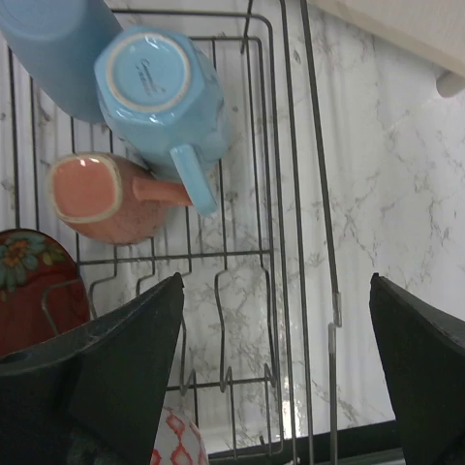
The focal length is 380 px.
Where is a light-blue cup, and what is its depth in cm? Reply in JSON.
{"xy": [160, 89], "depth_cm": 21.3}
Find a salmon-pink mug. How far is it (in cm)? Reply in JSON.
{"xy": [102, 194], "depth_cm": 22.8}
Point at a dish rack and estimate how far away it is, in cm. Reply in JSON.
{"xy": [244, 329], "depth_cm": 34.5}
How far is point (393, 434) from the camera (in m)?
0.359
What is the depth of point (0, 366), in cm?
6.9
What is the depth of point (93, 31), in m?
0.226
